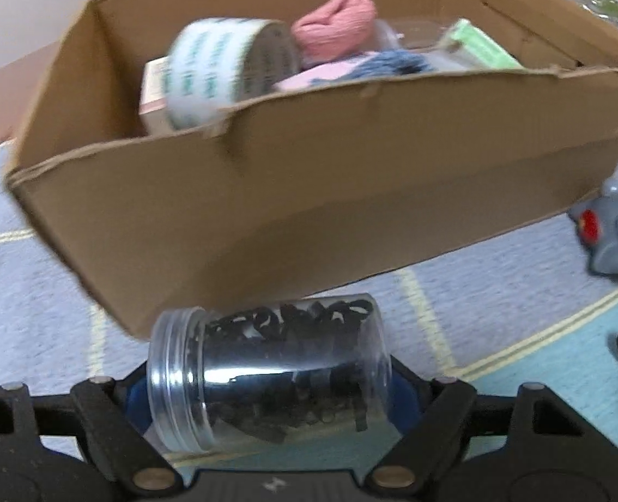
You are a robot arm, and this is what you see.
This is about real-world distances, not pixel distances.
> How far are point <90, 231> and point <95, 403> from each other?
Approximately 5.6 centimetres
> How far off is point <95, 403> from whoever took this picture?
Approximately 7.9 centimetres
> Distance of point <455, 252> from the lens?
Approximately 20.1 centimetres
